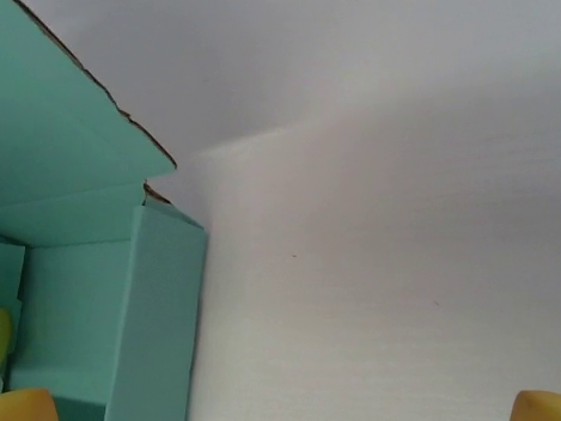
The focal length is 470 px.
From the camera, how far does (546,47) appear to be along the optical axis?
6.69 inches

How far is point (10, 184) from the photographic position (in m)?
0.212

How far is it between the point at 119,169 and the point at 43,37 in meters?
0.065

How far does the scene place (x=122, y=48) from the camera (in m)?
0.296

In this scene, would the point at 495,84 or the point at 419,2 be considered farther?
the point at 419,2

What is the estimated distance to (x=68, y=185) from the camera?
8.08 inches

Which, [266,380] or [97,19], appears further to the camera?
[97,19]

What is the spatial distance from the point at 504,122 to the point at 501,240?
44mm

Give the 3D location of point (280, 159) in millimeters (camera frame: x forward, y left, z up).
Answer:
(215, 0, 23)

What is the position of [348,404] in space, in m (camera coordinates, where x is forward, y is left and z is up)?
(0.171, -0.025, -0.073)

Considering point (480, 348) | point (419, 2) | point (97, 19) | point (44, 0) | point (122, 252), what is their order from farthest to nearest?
point (44, 0) > point (97, 19) > point (122, 252) > point (419, 2) > point (480, 348)

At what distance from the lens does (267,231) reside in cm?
20.9

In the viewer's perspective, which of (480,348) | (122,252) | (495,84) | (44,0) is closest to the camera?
(480,348)

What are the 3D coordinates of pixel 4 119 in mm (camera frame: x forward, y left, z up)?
(166, 97, 32)

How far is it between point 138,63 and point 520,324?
0.808ft

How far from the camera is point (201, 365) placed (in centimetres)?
20.7

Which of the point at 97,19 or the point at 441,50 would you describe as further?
the point at 97,19

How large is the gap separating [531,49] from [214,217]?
0.149 metres

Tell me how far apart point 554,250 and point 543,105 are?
5.2 cm

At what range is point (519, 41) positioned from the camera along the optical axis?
0.574 ft

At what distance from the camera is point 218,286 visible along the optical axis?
0.214m

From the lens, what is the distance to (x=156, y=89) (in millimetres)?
270

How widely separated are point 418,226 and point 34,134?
0.146 metres
